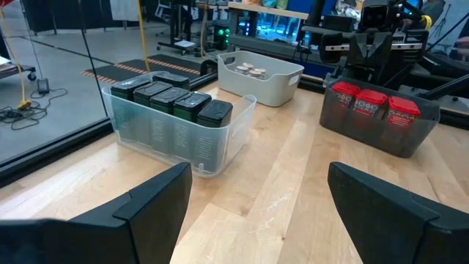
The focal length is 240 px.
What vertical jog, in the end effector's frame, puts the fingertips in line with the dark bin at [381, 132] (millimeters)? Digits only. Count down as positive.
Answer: 88
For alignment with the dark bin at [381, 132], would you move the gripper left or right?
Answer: right
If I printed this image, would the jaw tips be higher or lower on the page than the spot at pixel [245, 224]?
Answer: higher
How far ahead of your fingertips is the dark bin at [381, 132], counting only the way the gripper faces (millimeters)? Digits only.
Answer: 311
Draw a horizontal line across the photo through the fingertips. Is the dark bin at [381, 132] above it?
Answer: yes
